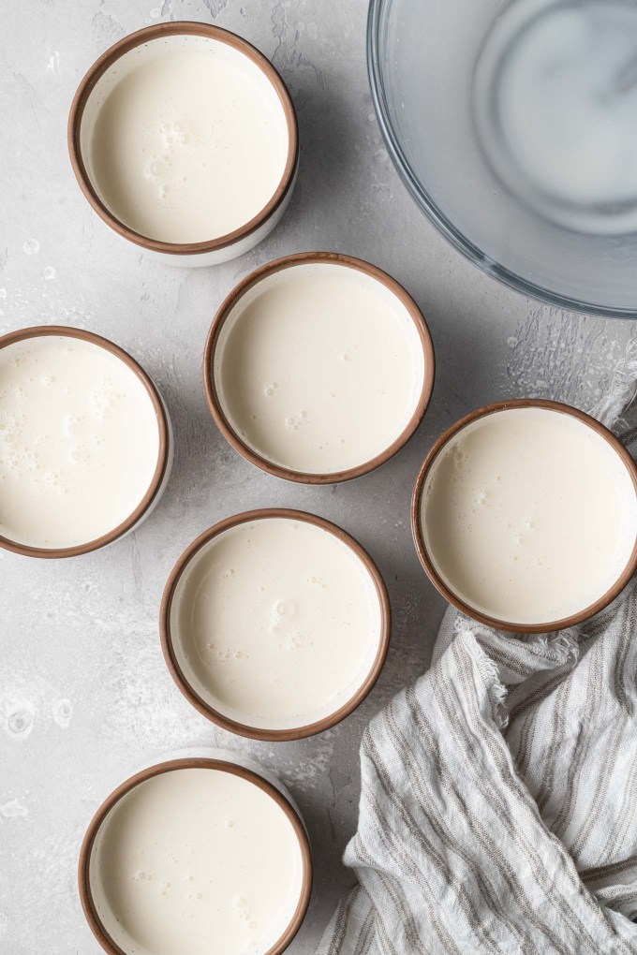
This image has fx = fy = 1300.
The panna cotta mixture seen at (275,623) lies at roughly 50 cm from the camera.
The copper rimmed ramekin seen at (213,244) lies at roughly 48 cm from the camera.
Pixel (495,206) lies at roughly 43 cm from the camera.
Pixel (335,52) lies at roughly 52 cm from the camera.
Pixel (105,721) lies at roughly 53 cm from the camera.
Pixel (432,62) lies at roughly 45 cm from the camera.
